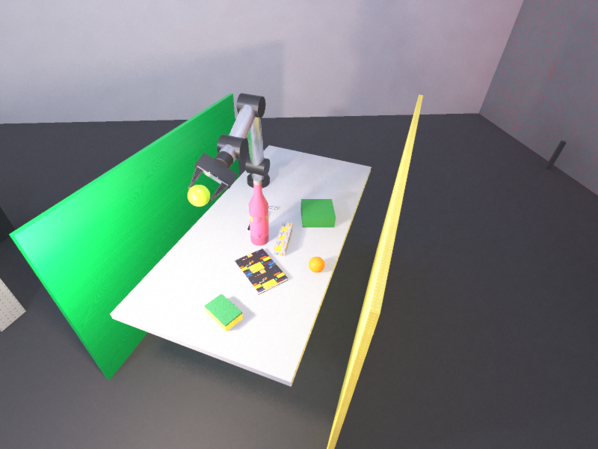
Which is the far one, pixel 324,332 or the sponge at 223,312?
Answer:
pixel 324,332
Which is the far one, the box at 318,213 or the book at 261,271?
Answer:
box
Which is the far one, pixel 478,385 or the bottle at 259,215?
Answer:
pixel 478,385
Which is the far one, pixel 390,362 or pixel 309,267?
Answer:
pixel 390,362
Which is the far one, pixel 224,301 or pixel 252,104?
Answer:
pixel 252,104
